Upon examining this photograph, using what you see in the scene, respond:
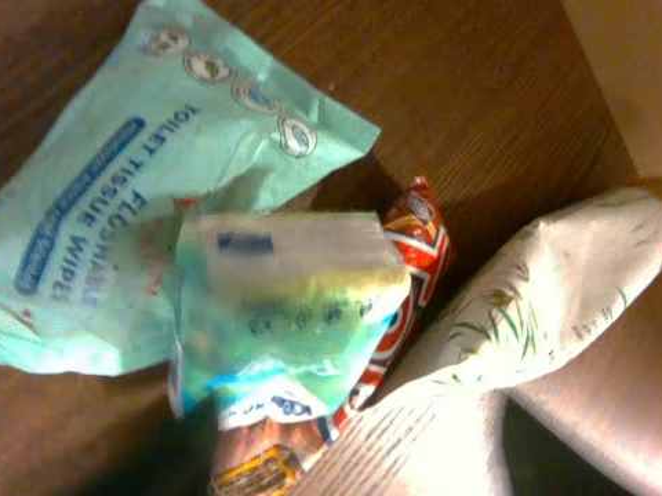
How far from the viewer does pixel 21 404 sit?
0.141 m

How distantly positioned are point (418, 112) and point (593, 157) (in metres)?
0.139

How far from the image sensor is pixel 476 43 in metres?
0.219

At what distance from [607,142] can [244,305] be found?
27.8 centimetres

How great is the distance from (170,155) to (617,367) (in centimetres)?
31.1

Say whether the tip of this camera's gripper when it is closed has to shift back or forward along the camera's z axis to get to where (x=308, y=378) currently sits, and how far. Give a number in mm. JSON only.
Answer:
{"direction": "forward", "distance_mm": 24}

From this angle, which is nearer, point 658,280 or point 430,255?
point 430,255

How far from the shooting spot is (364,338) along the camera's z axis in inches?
4.21

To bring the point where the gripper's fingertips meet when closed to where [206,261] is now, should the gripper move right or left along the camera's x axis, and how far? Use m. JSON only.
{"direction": "left", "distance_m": 0.031}

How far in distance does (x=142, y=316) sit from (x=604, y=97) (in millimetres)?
291

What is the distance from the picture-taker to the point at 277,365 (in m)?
0.104

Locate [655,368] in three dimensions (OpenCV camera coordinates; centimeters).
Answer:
(24.1, 8.9, 31.5)

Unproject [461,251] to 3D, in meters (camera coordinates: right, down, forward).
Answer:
(0.065, 0.002, 0.220)

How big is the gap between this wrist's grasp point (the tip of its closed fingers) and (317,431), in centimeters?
7.0

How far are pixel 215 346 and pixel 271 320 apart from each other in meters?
0.014

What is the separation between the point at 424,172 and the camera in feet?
0.680

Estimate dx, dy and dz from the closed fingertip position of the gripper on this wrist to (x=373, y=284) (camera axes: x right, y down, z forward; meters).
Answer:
(0.004, -0.026, 0.008)

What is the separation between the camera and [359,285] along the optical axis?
0.101 metres

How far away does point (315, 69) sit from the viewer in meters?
0.180

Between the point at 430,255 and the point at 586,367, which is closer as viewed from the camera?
the point at 430,255

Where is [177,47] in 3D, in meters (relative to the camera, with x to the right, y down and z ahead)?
(-0.042, -0.055, 0.124)

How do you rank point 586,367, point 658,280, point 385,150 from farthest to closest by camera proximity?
point 658,280 > point 586,367 > point 385,150

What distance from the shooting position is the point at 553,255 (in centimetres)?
19.8

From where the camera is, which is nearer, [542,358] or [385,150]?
[542,358]

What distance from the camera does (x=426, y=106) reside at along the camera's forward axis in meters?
0.207

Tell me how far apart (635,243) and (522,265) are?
7.9cm

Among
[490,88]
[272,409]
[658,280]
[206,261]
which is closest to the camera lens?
[206,261]
